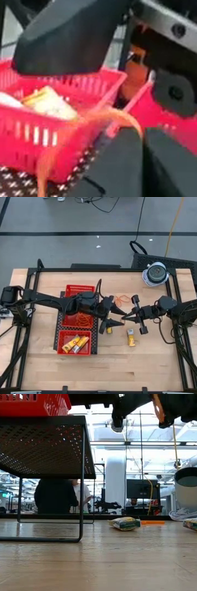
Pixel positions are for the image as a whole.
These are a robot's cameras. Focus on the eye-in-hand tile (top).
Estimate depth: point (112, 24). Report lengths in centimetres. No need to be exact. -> 16
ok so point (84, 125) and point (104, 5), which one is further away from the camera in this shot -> point (84, 125)
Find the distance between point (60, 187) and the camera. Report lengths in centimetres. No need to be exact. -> 30
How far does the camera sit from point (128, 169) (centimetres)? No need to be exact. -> 8
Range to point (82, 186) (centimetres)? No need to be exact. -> 7
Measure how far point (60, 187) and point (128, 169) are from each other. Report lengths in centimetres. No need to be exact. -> 23
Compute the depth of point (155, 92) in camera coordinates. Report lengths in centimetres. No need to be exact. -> 19
